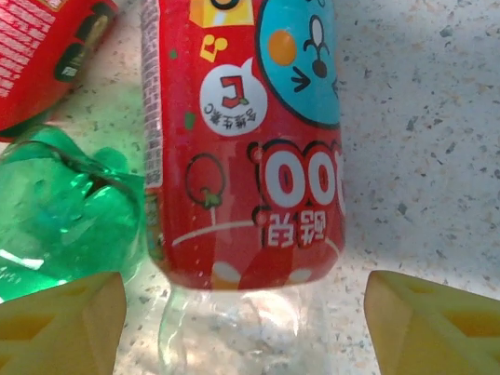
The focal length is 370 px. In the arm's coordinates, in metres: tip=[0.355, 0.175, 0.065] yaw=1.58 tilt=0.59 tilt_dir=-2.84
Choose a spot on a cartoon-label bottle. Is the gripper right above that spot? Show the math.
Cartoon-label bottle: pixel (247, 114)
Spot straight below the gripper: (244, 290)
Error right in the image ≈ 0.003 m
Error up in the image ≈ 0.043 m
Image right, in the arm's axes = (cos(yaw), sin(yaw)) = (cos(1.58), sin(1.58)) = (-0.009, 1.000)
Image up, in the arm's axes = (-sin(yaw), cos(yaw)) = (-1.000, -0.009)
Move = error right × image right + error up × image up = 0.003 × (-0.009, 1.000) + 0.043 × (-1.000, -0.009) = (-0.043, 0.003) m
Target = tip + move = (0.355, 0.175) + (-0.043, 0.003) = (0.312, 0.178) m
Length of the move = √((-0.043)² + 0.003²) = 0.043 m
Lined up (within 0.02 m)? 0.043 ≥ 0.02, so no
